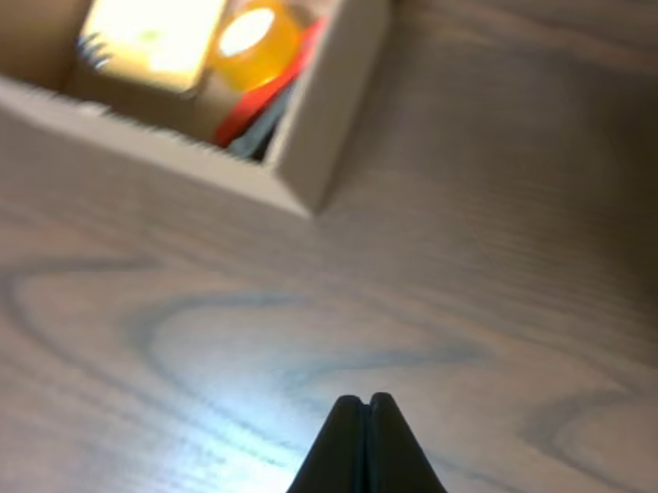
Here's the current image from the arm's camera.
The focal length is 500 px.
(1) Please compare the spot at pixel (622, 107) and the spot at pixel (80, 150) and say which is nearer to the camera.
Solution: Should be the spot at pixel (622, 107).
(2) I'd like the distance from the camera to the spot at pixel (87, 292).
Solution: Estimated at 309 millimetres.
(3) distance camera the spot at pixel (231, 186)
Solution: Close to 288 millimetres.
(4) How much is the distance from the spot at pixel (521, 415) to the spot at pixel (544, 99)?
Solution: That's roughly 183 millimetres.
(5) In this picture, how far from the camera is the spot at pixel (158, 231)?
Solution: About 308 millimetres.
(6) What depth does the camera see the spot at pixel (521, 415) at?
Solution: Close to 264 millimetres.
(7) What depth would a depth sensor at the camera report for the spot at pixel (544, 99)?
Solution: Somewhere near 286 millimetres.
